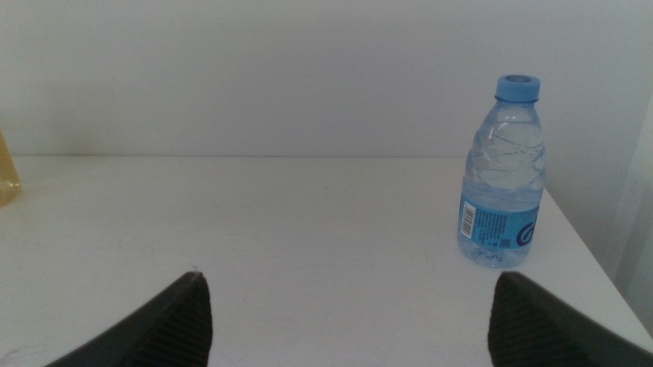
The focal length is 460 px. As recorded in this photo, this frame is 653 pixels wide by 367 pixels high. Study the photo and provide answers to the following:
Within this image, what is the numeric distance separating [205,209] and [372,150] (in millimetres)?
249

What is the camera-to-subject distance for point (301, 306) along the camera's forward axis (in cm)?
38.1

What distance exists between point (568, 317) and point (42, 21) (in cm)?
68.9

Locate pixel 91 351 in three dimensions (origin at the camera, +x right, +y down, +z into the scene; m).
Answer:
(-0.040, 0.029, 0.078)

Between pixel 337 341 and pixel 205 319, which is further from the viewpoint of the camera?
pixel 337 341

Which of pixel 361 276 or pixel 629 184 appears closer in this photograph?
pixel 361 276

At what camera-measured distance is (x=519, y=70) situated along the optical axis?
0.58 m

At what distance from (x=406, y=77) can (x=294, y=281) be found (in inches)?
12.53

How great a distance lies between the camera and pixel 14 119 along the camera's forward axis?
2.189 feet

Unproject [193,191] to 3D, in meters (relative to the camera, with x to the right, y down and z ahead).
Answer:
(-0.164, 0.011, 0.568)

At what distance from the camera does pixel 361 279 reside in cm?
41.0

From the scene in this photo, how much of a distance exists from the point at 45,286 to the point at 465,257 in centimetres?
38.1

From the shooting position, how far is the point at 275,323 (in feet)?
1.19

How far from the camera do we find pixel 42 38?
0.60 metres

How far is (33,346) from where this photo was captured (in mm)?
346

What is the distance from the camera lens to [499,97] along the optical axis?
14.35 inches

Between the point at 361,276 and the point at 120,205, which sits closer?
the point at 361,276
